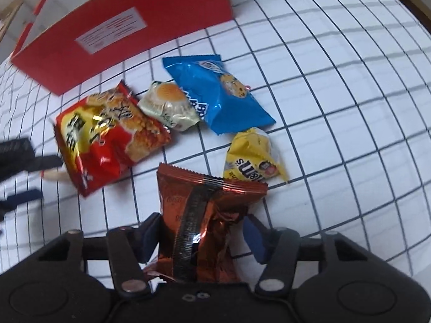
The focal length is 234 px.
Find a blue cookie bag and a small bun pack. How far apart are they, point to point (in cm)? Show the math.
Blue cookie bag: at (218, 94), depth ≈ 17.2 cm
Small bun pack: at (168, 107), depth ≈ 19.7 cm
Offset in the image plane ≈ 4.2 cm
Depth offset = 19.7 − 17.2 = 2.5 cm
Straight-line distance = √(offset in the image plane² + depth offset²) = √(4.2² + 2.5²) = 4.9 cm
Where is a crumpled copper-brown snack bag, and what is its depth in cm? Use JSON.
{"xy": [205, 201], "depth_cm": 13.1}
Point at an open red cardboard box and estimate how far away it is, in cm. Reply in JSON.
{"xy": [127, 23], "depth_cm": 22.0}
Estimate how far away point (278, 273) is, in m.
0.06
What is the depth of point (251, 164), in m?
0.17
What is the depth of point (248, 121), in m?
0.18
